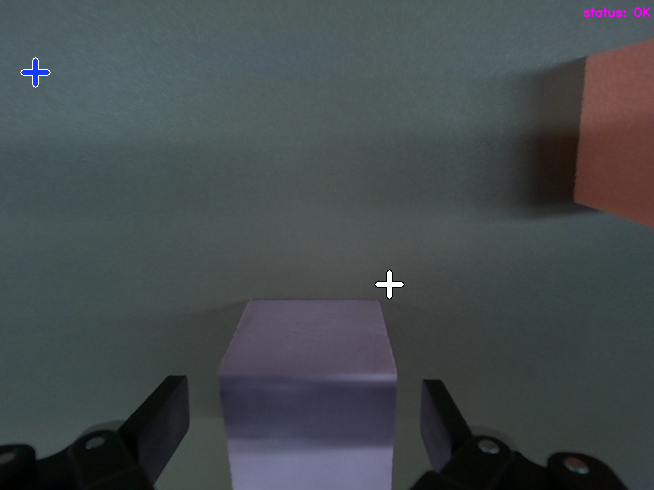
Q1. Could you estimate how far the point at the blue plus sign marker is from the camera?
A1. Approximately 159mm

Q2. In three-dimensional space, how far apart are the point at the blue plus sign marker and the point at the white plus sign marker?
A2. Approximately 173mm

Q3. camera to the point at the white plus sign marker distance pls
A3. Approximately 185mm

